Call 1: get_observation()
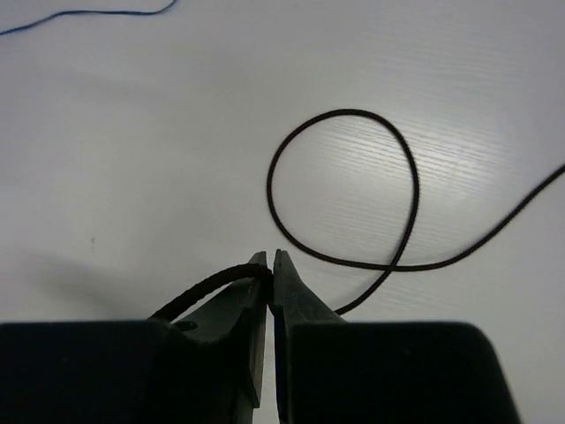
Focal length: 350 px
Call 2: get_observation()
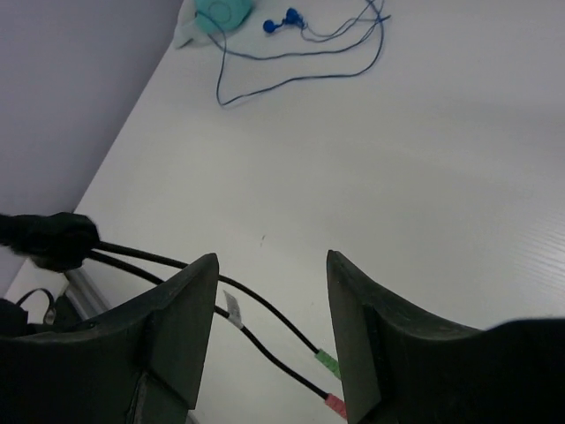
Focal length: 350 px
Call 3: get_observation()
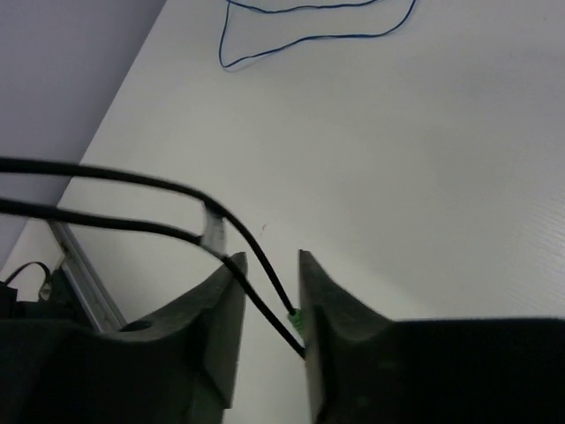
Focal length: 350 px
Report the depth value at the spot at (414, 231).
The camera is 24.5 cm from the spot at (414, 231).
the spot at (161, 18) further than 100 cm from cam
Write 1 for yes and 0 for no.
0
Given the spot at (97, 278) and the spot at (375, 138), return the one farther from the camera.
The spot at (97, 278), it's more distant.
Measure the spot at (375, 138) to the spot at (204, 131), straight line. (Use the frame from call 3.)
The distance is about 22.1 cm.
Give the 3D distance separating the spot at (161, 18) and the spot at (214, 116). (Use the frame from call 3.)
About 28.4 cm apart.
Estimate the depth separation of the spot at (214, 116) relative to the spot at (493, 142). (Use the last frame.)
About 18.4 cm.
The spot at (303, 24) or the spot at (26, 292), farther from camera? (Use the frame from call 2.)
The spot at (26, 292).
